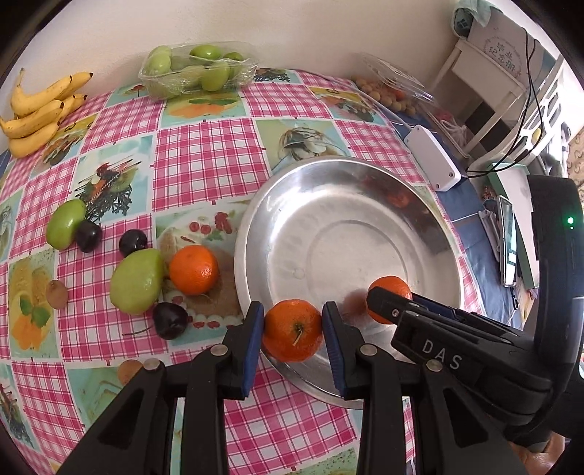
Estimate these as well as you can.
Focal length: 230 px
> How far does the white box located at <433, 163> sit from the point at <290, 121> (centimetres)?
Best guess: 23.4 centimetres.
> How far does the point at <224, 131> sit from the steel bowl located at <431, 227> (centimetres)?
Best guess: 27.1 centimetres.
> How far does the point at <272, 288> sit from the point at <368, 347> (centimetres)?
Best guess: 11.0 centimetres.
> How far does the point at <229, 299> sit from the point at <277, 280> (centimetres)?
Best guess: 4.2 centimetres.
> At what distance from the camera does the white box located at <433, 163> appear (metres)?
About 0.289 metres.
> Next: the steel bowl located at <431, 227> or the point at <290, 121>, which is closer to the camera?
It's the steel bowl located at <431, 227>.
